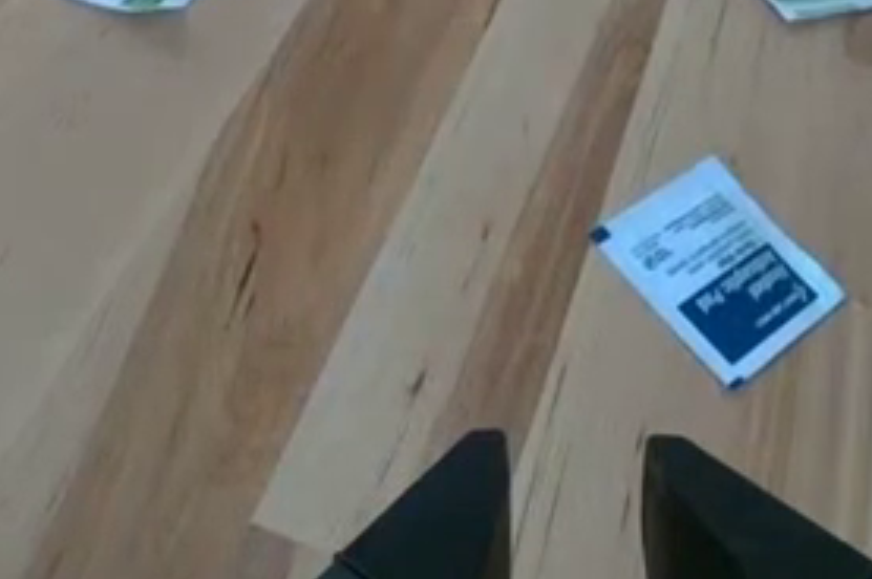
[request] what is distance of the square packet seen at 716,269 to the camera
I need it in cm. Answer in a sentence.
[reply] The range from the camera to the square packet seen at 716,269 is 25.1 centimetres.
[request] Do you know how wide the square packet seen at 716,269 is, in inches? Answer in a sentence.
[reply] In reality, the square packet seen at 716,269 is 2.0 inches wide.
